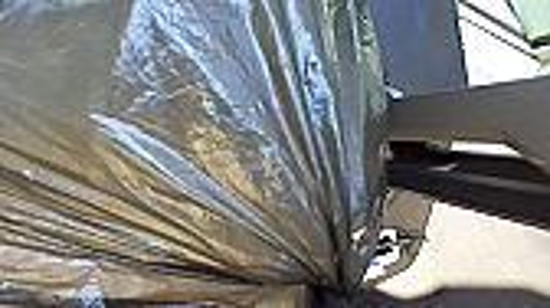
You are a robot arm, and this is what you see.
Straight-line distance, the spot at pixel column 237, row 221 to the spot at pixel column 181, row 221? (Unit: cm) 2.6 cm
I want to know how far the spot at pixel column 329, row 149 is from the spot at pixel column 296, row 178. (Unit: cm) 1.9 cm
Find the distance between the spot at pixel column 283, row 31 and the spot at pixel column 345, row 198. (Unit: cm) 7.8 cm
